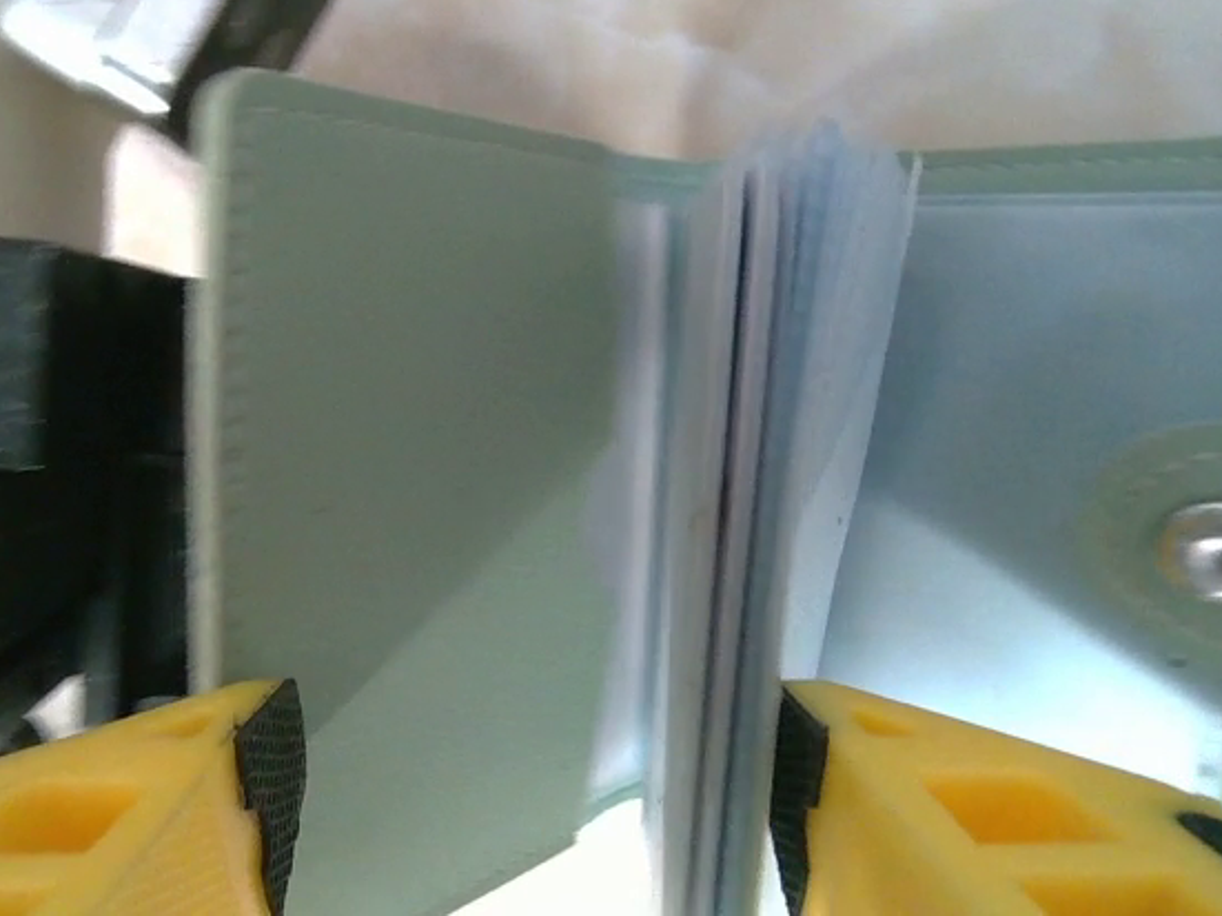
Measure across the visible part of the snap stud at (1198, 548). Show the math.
True span ≈ 1.1 cm
Edge pixels: (1198, 504), (1198, 595)
Span in pixels = 595 - 504 = 91 px
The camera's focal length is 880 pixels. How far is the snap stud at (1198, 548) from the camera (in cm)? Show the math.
Depth = focal length * true span / span in pixels = 880 * 1.1 / 91 = 10.6 cm
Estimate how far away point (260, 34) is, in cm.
12.9
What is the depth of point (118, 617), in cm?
11.7
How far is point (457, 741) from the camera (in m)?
0.115
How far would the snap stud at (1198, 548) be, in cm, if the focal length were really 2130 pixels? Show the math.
Depth = focal length * true span / span in pixels = 2130 * 1.1 / 91 = 25.7 cm
